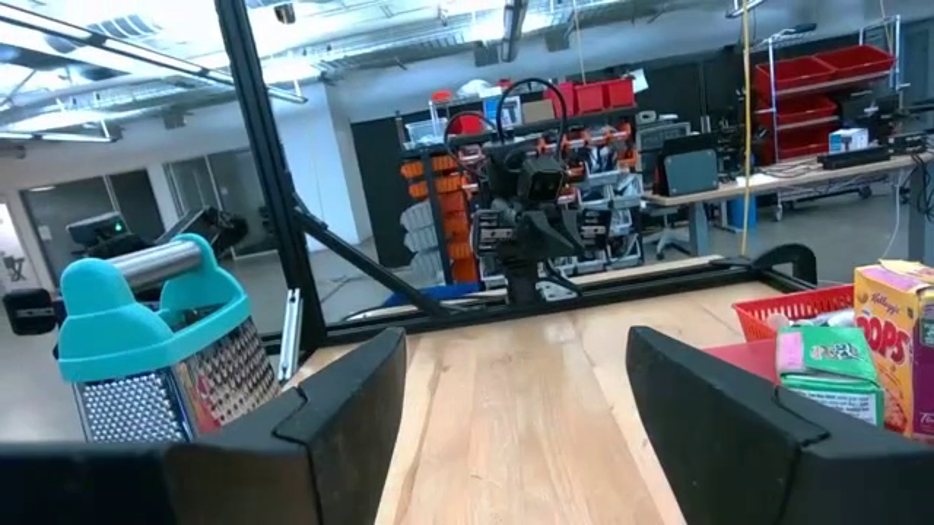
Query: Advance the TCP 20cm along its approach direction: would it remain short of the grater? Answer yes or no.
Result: no
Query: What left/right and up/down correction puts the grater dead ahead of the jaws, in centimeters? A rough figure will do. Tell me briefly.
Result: 19cm left and 10cm down.
